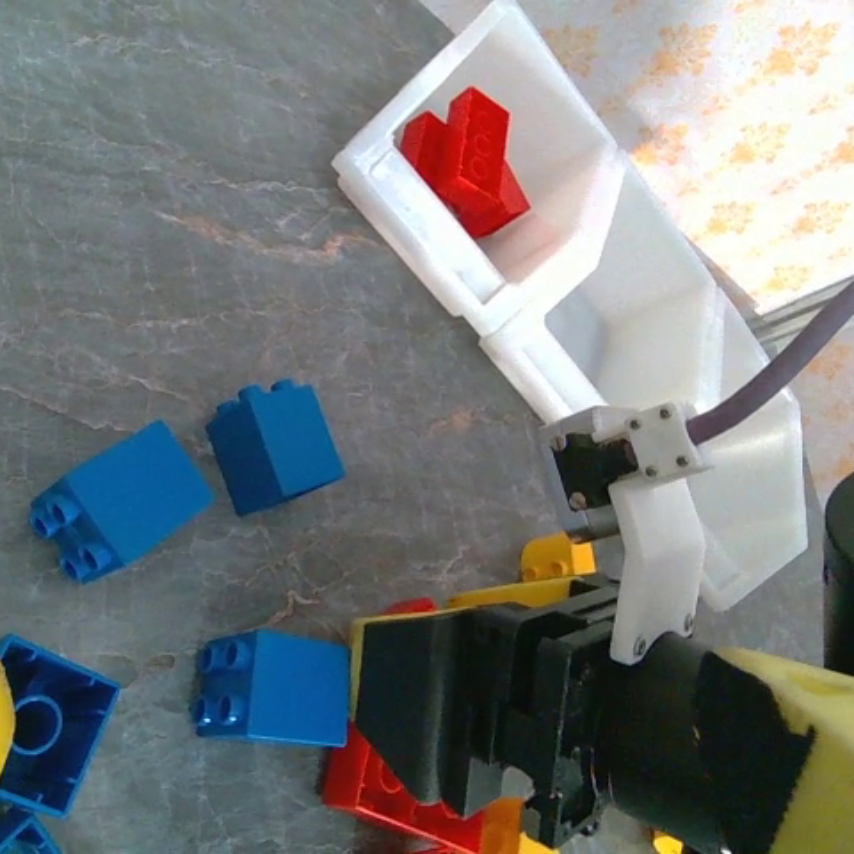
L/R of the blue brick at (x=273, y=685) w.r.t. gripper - Left
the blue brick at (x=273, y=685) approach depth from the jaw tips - 92 millimeters
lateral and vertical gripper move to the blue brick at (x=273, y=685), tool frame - 23 millimeters to the left, 95 millimeters down
